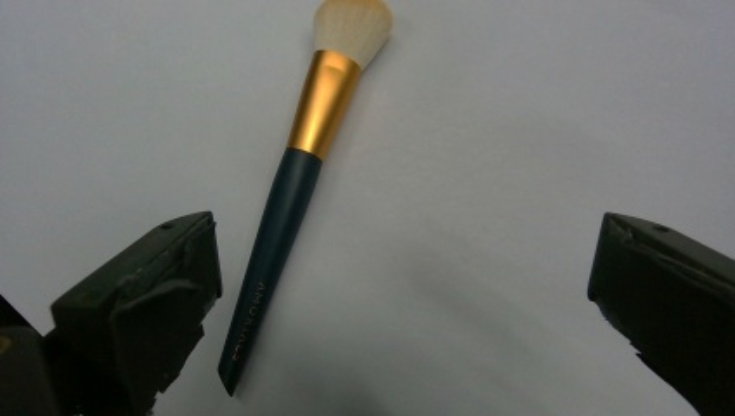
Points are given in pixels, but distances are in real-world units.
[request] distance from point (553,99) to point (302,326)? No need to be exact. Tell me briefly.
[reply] The estimated distance from point (302,326) to point (553,99) is 15 centimetres.
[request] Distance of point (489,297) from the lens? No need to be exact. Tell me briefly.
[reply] The range from the camera to point (489,297) is 15 centimetres.
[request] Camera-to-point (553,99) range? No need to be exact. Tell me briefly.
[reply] The camera sees point (553,99) at a depth of 17 centimetres.
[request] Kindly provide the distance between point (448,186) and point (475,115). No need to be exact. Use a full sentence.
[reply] The real-world distance between point (448,186) and point (475,115) is approximately 4 centimetres.
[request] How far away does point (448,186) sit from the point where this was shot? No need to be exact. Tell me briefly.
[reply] The range from the camera to point (448,186) is 16 centimetres.
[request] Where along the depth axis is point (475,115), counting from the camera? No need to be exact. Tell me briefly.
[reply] Point (475,115) is at a depth of 17 centimetres.
